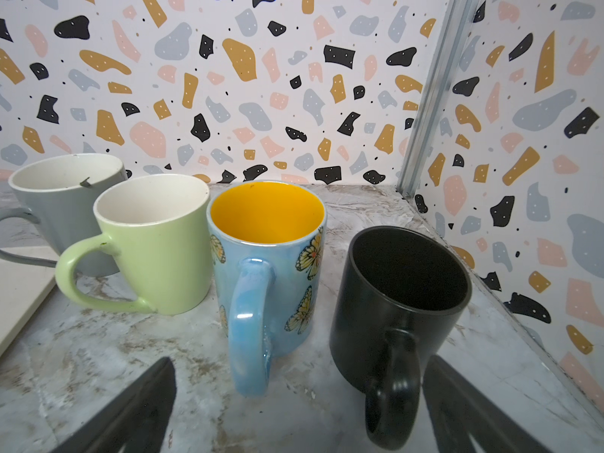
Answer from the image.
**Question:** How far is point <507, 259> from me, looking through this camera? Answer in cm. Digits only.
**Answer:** 34.0

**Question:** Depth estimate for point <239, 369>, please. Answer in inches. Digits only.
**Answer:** 5.3

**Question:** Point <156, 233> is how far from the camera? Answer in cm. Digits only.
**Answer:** 17.5

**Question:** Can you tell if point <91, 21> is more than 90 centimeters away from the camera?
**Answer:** No

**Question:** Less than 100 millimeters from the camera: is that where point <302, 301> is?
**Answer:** No

